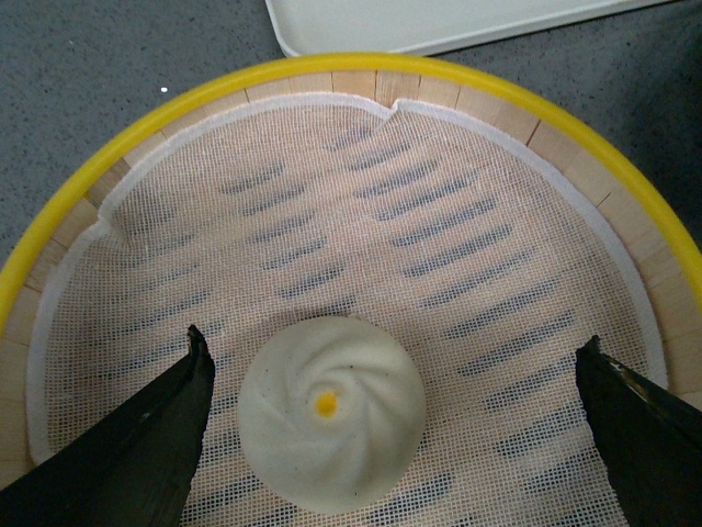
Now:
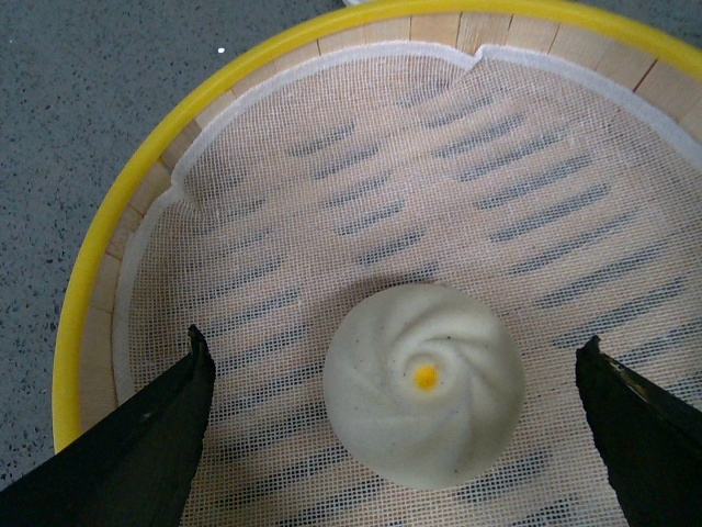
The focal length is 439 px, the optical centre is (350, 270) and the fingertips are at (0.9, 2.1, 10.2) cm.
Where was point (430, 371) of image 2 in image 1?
[330, 398]
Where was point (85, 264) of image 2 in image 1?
[0, 295]
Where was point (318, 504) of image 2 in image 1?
out of view
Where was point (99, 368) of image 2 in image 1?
[9, 401]
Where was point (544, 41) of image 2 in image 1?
[450, 98]
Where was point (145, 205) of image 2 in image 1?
[69, 239]
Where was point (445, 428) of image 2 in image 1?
[344, 452]
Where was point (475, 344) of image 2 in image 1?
[375, 372]
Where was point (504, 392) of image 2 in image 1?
[401, 417]
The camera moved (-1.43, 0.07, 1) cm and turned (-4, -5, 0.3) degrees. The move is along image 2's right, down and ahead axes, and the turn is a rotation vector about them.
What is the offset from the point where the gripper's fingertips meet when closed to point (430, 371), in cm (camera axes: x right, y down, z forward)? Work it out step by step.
Match in image 1: (330, 398)
Lens distortion: small
Corrected for the turn = (330, 398) rotated by (4, 5, -0.3) degrees = (369, 365)
Parallax in x = 369 - 430 = -61 px
Pixels from centre = 369 - 350 = 19 px
Depth = (focal length * move right - pixels from centre * move ahead) / parallax = (439 * (-1.43) - 19 * 1) / (-61) = (-627.77 - 19) / (-61) = -646.77 / (-61) = 10.6 cm
Right of the camera = (x - centre x) * depth / focal length = (430 - 350) * 10.6 / 439 = 1.9 cm
Down from the camera = (y - centre y) * depth / focal length = (371 - 270) * 10.6 / 439 = 2.4 cm
From the fingertips = (right, down, depth) - fingertips = (1.9, 2.4, 10.6) - (0.9, 2.1, 10.2) = (1.0, 0.3, 0.4) cm
Between the fingers? yes
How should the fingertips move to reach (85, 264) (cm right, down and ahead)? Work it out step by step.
Match in image 1: (0, 295)
Lens distortion: small
Corrected for the turn = (0, 295) rotated by (4, 5, -0.3) degrees = (59, 265)
Parallax in x = 59 - 85 = -26 px
Pixels from centre = 59 - 350 = -291 px
Depth = (focal length * move right - pixels from centre * move ahead) / parallax = (439 * (-1.43) - (-291) * 1) / (-26) = (-627.77 - (-291)) / (-26) = -336.77 / (-26) = 13.0 cm
Right of the camera ≈ -8.0 cm
Down from the camera ≈ -0.2 cm
From the fingertips = (right, down, depth) - fingertips = (-8.0, -0.2, 13.0) - (0.9, 2.1, 10.2) = (-8.9, -2.3, 2.8) cm
Between the fingers? no
